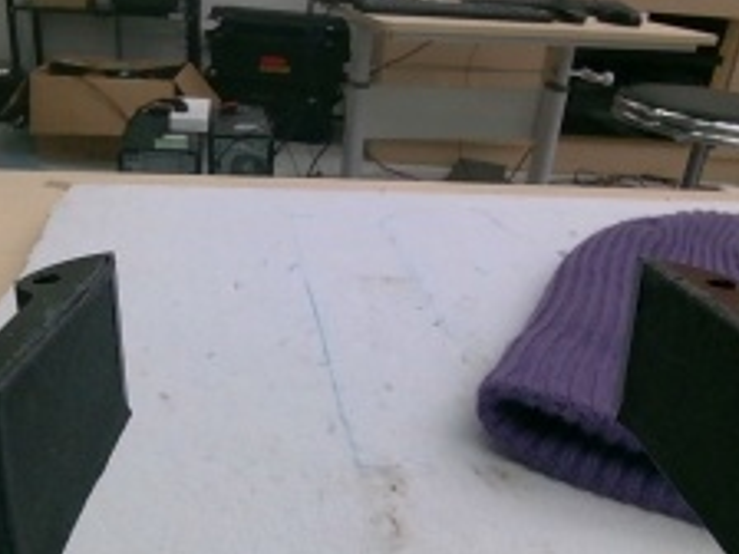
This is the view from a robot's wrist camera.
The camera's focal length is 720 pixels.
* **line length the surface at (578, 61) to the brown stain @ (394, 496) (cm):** 267.1
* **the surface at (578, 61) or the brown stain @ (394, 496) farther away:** surface at (578, 61)
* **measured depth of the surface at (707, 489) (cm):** 8.9
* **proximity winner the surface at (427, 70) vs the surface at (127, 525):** surface at (127, 525)
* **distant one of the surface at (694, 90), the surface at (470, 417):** surface at (694, 90)
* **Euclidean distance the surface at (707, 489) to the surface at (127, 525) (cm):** 15.2
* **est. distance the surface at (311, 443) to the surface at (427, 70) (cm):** 231.9
